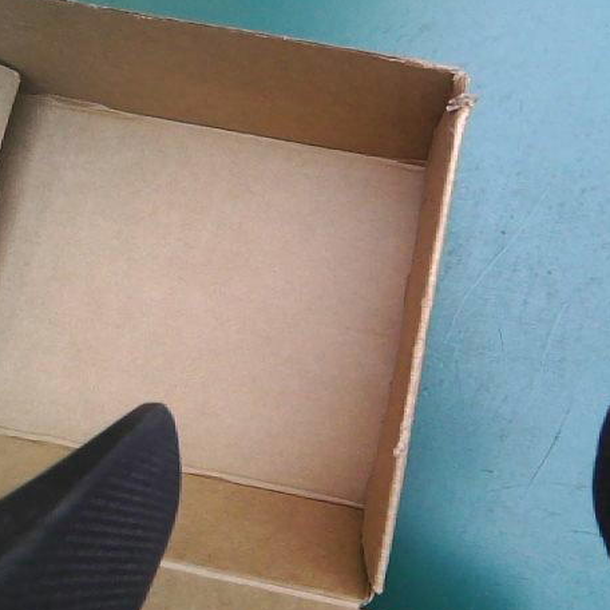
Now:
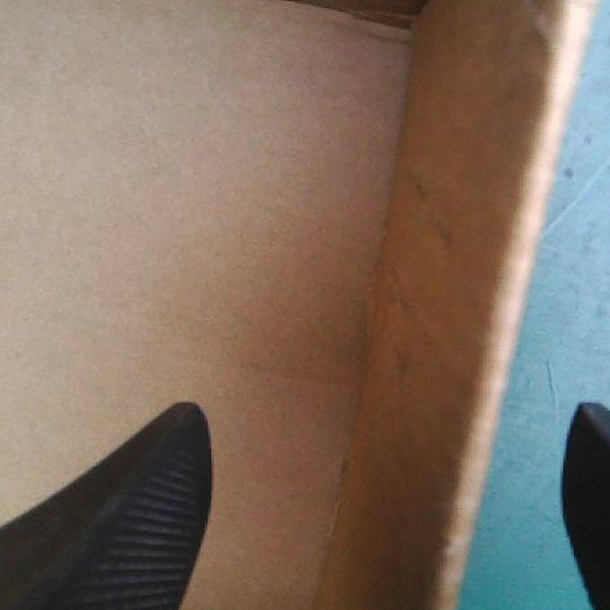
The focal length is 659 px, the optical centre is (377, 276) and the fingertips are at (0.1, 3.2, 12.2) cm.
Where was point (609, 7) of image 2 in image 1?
[516, 158]
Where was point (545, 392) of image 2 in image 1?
[499, 345]
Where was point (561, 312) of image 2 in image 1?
[504, 302]
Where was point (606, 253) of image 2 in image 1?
[525, 272]
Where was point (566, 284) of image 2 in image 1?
[506, 287]
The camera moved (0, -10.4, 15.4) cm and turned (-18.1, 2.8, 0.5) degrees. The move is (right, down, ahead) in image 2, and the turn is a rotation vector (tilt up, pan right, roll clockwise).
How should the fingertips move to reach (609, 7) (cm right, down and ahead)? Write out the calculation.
Match in image 1: (516, 158)
Lens distortion: small
Corrected for the turn = (516, 158) rotated by (18.1, -2.8, -0.5) degrees = (494, -77)
Shift in x = 494 - 609 = -115 px
Pixels from centre = 494 - 377 = 117 px
Depth = (focal length * move right - pixels from centre * move ahead) / shift = (659 * 0 - 117 * 15.4) / (-115) = (0 - 1801.8) / (-115) = -1801.8 / (-115) = 15.7 cm
Right of the camera = (x - centre x) * depth / focal length = (609 - 377) * 15.7 / 659 = 5.5 cm
Down from the camera = (y - centre y) * depth / focal length = (7 - 276) * 15.7 / 659 = -6.4 cm
From the fingertips = (right, down, depth) - fingertips = (5.5, -6.4, 15.7) - (0.1, 3.2, 12.2) = (5.4, -9.6, 3.5) cm
Between the fingers? no
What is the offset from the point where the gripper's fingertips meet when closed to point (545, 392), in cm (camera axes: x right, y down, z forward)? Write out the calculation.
Match in image 1: (499, 345)
Lens distortion: small
Corrected for the turn = (499, 345) rotated by (18.1, -2.8, -0.5) degrees = (467, 134)
Shift in y = 134 - 392 = -258 px
Pixels from centre = 134 - 276 = -142 px
Depth = (focal length * move down - pixels from centre * move ahead) / shift = (659 * (-10.4) - (-142) * 15.4) / (-258) = (-6853.6 - (-2186.8)) / (-258) = -4666.8 / (-258) = 18.1 cm
Right of the camera = (x - centre x) * depth / focal length = (545 - 377) * 18.1 / 659 = 4.6 cm
Down from the camera = (y - centre y) * depth / focal length = (392 - 276) * 18.1 / 659 = 3.2 cm
From the fingertips = (right, down, depth) - fingertips = (4.6, 3.2, 18.1) - (0.1, 3.2, 12.2) = (4.5, 0.0, 5.9) cm
Between the fingers? no
